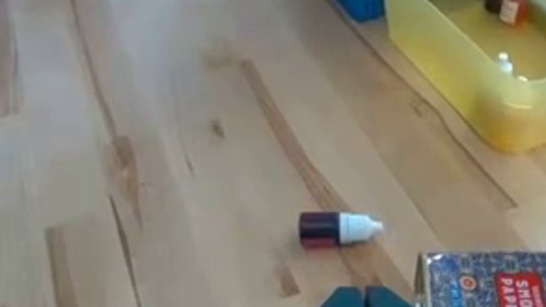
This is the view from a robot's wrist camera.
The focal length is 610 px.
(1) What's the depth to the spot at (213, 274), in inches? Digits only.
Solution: 13.9
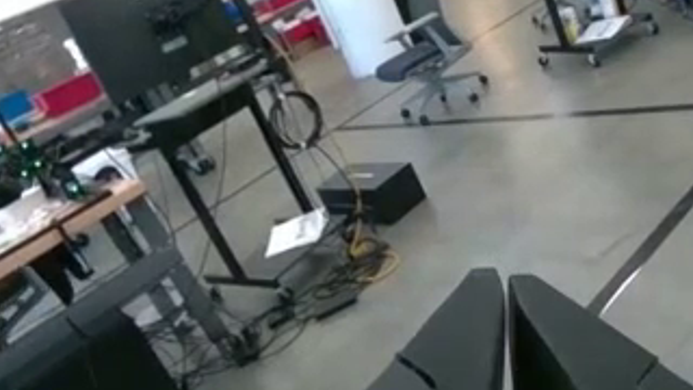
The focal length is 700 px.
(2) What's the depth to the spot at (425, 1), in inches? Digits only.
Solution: 183.6
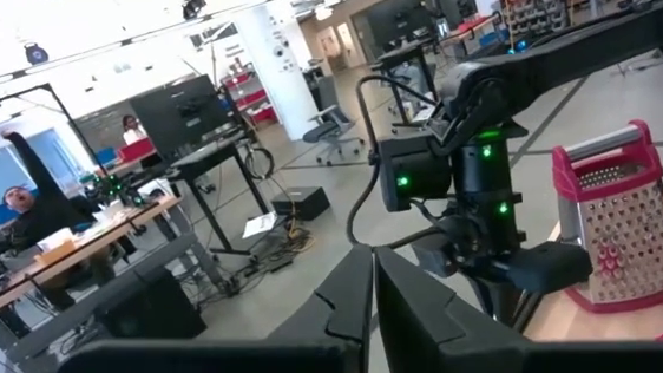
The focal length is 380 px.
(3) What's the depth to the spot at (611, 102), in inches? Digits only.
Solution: 122.4
